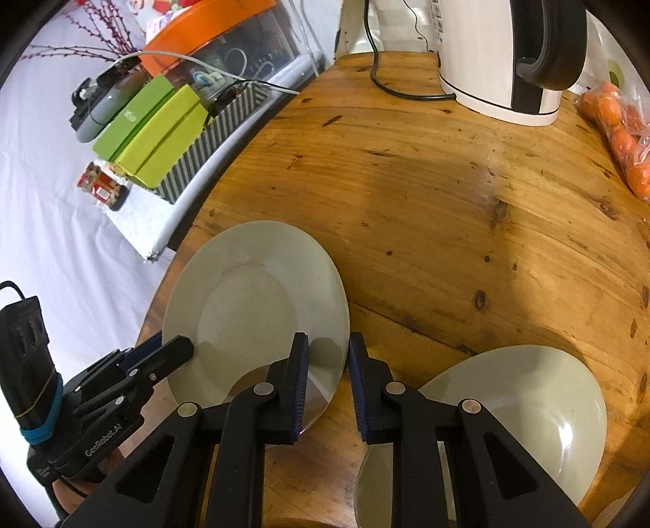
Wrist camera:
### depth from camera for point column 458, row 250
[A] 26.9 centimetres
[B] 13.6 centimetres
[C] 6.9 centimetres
[B] 13.6 centimetres

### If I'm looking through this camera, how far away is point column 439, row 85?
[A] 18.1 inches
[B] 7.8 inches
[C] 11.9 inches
[B] 7.8 inches

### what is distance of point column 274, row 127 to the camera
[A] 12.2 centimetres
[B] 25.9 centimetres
[B] 25.9 centimetres

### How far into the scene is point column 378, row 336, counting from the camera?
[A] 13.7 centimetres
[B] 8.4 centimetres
[A] 13.7 centimetres

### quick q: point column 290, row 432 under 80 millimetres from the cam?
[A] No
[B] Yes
[B] Yes

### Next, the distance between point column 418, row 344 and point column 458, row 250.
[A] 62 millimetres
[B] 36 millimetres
[A] 62 millimetres

